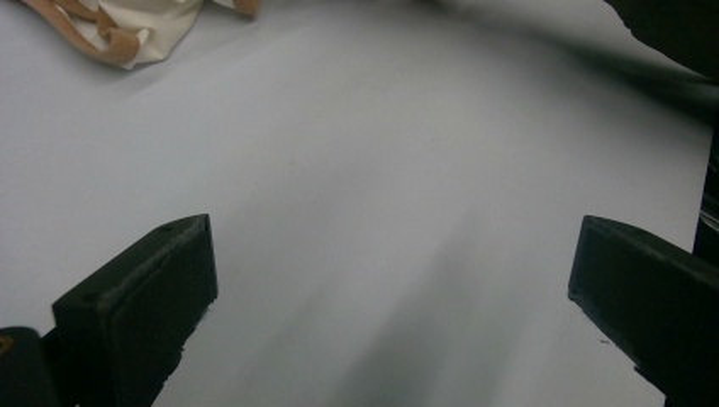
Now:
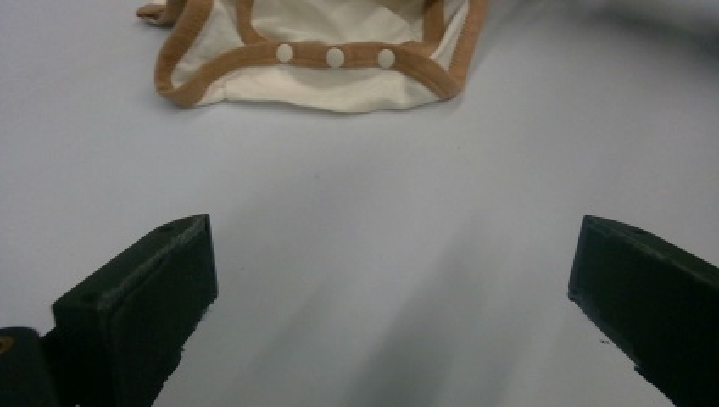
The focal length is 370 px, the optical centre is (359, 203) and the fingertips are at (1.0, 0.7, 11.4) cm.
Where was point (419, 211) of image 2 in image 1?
[406, 206]
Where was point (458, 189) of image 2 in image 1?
[445, 185]
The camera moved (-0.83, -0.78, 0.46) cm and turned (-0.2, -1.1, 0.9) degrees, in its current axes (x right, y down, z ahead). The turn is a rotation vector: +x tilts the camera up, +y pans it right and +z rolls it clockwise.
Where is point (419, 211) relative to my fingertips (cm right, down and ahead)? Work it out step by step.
In image 1: (406, 206)
Lens distortion: small
With the camera's turn undone = (406, 206) rotated by (0.2, 1.1, -0.9) degrees = (413, 204)
Shift in y = 204 − 211 = -7 px, too small to triangulate
Depth ≈ 16.5 cm
Right of the camera = (x − centre x) × depth ÷ focal length = (419 − 359) × 16.5 ÷ 370 = 2.7 cm
Down from the camera = (y − centre y) × depth ÷ focal length = (211 − 203) × 16.5 ÷ 370 = 0.4 cm
Offset = (right, down, depth) − fingertips = (2.7, 0.4, 16.5) − (1.0, 0.7, 11.4) = (1.7, -0.3, 5.1) cm
If I closed now, would that point be between the fingertips? no
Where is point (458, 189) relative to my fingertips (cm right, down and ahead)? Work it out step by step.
In image 1: (445, 185)
Lens distortion: small
With the camera's turn undone = (445, 185) rotated by (0.2, 1.1, -0.9) degrees = (452, 182)
Shift in y = 182 − 189 = -7 px, too small to triangulate
Depth ≈ 17.4 cm
Right of the camera = (x − centre x) × depth ÷ focal length = (458 − 359) × 17.4 ÷ 370 = 4.7 cm
Down from the camera = (y − centre y) × depth ÷ focal length = (189 − 203) × 17.4 ÷ 370 = -0.7 cm
Offset = (right, down, depth) − fingertips = (4.7, -0.7, 17.4) − (1.0, 0.7, 11.4) = (3.7, -1.4, 6.0) cm
If I closed now, would that point be between the fingertips? no
